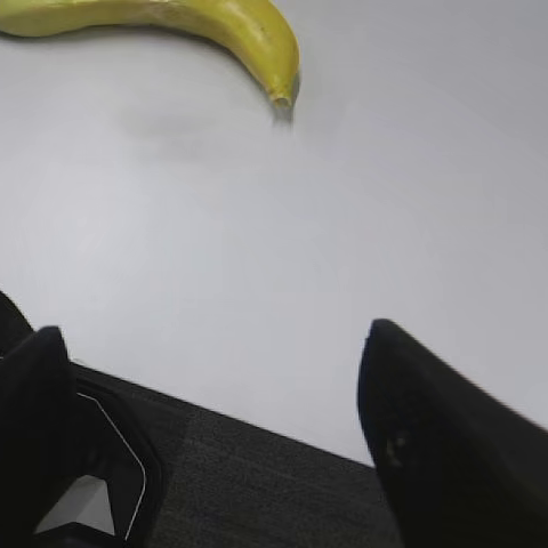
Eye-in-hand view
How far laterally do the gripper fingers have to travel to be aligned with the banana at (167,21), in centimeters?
left by 2.6
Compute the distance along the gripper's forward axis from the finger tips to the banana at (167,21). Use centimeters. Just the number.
26.7
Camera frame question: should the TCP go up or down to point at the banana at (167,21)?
up
